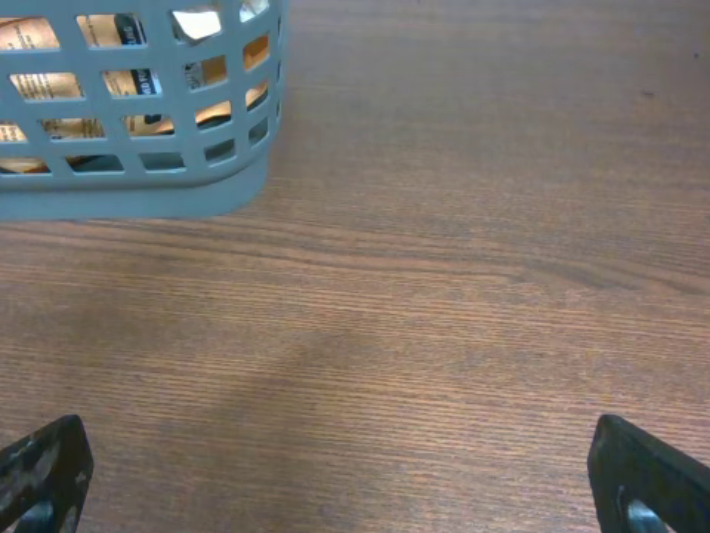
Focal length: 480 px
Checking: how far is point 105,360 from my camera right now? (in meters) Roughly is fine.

I'd estimate 0.23 meters.

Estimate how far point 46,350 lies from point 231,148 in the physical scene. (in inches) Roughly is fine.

Roughly 5 inches in a straight line.

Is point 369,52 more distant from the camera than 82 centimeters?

No

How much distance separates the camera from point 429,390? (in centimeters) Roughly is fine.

Roughly 22 centimeters.

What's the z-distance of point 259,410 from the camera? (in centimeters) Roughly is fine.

22 centimeters.

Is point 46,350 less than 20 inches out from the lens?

Yes

